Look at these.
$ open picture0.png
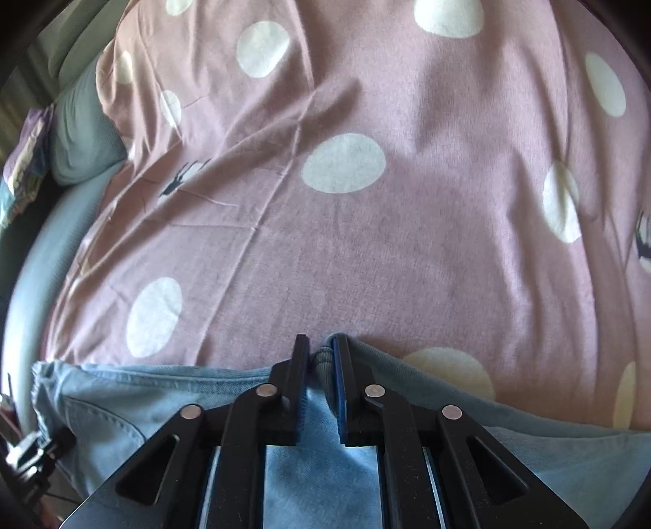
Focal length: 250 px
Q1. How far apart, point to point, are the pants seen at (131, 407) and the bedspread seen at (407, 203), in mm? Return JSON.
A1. {"estimate_mm": 229}

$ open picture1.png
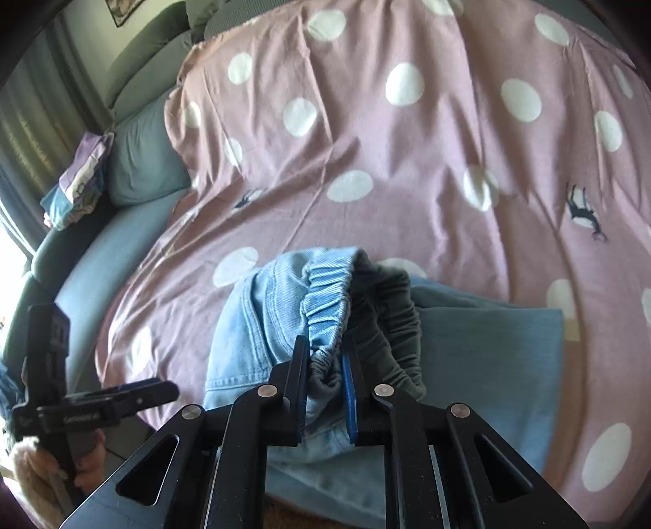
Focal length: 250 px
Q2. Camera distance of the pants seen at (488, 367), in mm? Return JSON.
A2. {"estimate_mm": 144}

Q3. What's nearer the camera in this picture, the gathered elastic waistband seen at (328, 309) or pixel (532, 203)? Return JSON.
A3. {"estimate": "gathered elastic waistband seen at (328, 309)"}

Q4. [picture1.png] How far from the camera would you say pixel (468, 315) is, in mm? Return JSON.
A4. {"estimate_mm": 165}

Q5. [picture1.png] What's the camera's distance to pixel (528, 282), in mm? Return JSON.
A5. {"estimate_mm": 190}

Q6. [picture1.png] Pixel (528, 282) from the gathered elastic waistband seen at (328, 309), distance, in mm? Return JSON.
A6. {"estimate_mm": 214}

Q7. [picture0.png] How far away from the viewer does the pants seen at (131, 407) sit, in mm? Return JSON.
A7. {"estimate_mm": 108}

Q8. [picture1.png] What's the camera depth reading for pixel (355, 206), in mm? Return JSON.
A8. {"estimate_mm": 321}

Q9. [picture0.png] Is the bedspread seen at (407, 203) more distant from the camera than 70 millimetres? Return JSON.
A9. {"estimate": true}

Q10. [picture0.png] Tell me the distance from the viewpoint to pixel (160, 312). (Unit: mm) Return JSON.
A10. {"estimate_mm": 163}

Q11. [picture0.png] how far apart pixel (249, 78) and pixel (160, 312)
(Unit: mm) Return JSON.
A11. {"estimate_mm": 253}

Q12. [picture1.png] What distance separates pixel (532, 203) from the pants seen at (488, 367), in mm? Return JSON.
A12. {"estimate_mm": 253}

